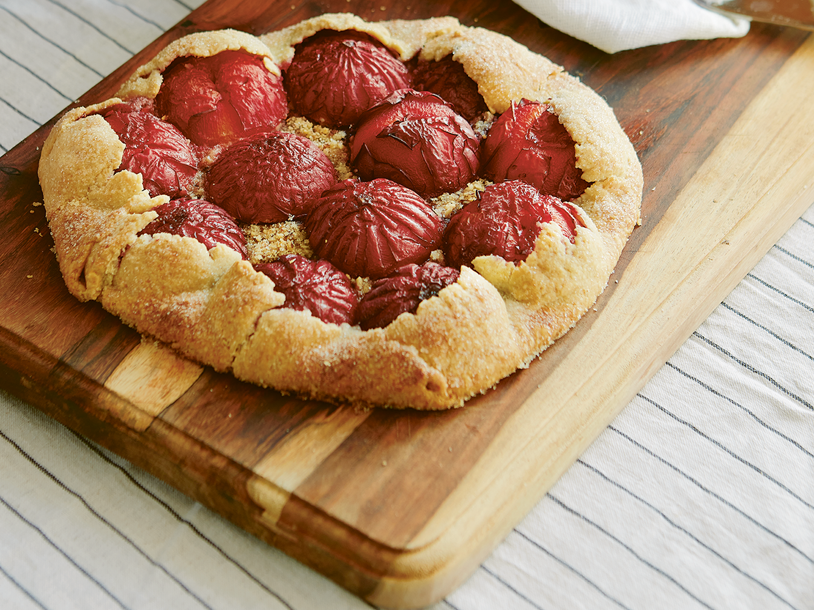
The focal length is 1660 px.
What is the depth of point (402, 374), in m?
0.718
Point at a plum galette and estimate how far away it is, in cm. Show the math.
Position in the image: (347, 203)
Edges: (45, 198), (635, 213)
Span in the image = √((635 − 45)² + (213 − 198)²) = 590 px
Real span ≈ 27.9 cm
Depth = focal length × real span / span in the image = 1660 × 27.9 / 590 = 78.5 cm
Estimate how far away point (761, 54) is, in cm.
89.0
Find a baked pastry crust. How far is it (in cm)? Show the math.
Position in the image: (303, 342)
Edges: (55, 243), (629, 233)
Span in the image = √((629 − 55)² + (243 − 233)²) = 574 px
Real span ≈ 26.1 cm
Depth = focal length × real span / span in the image = 1660 × 26.1 / 574 = 75.5 cm
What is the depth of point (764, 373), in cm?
77.6
